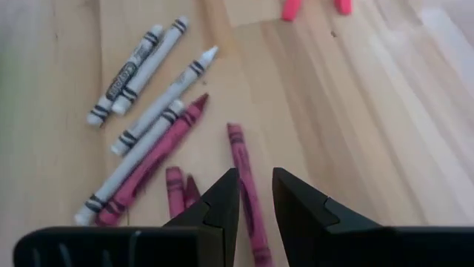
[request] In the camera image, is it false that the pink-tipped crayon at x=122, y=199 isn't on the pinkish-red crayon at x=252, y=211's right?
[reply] no
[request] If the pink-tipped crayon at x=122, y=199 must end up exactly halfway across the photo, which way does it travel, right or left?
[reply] right
